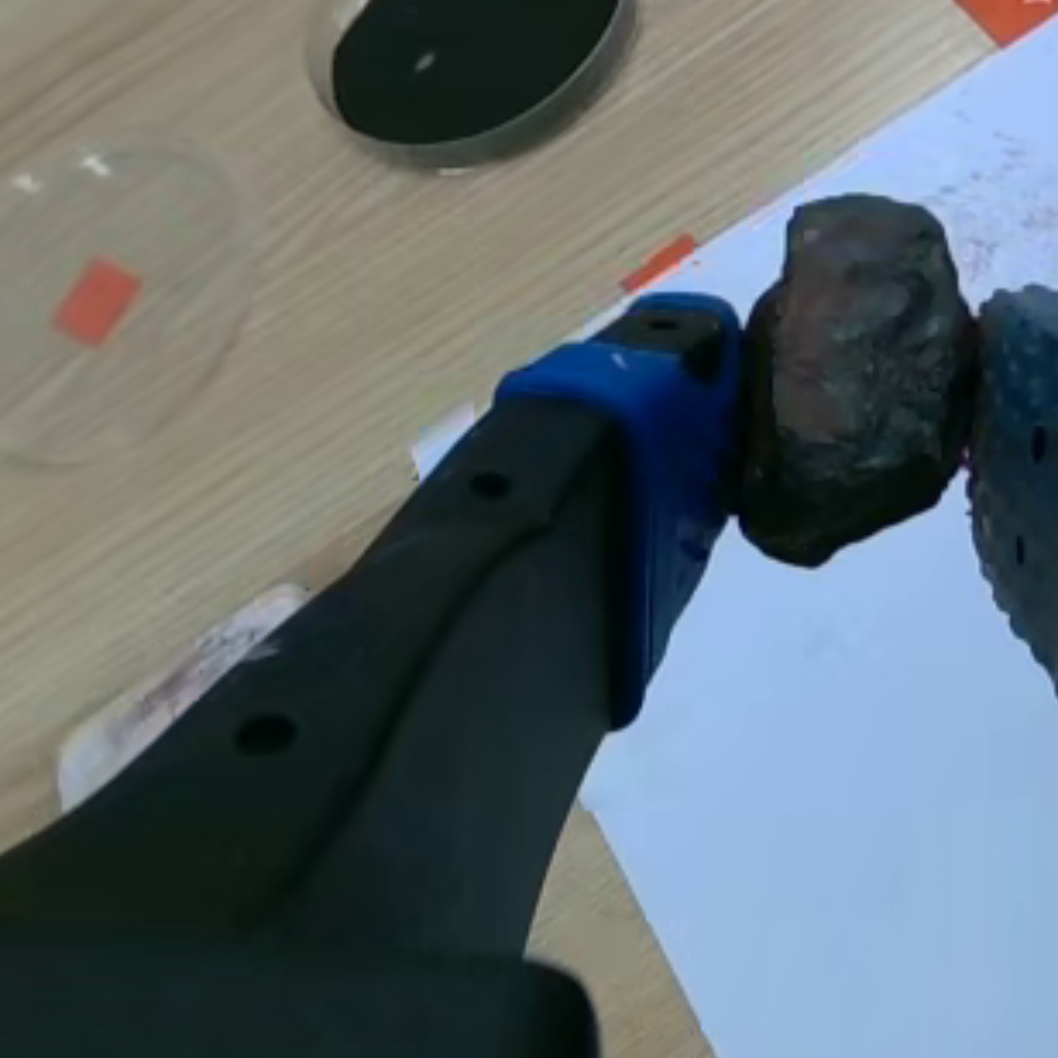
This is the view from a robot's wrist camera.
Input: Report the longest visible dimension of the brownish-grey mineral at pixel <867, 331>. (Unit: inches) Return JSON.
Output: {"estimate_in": 1.3}
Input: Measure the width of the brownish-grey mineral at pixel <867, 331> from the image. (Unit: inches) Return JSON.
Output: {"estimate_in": 0.8}
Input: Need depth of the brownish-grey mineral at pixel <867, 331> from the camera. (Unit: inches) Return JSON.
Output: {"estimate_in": 4.8}
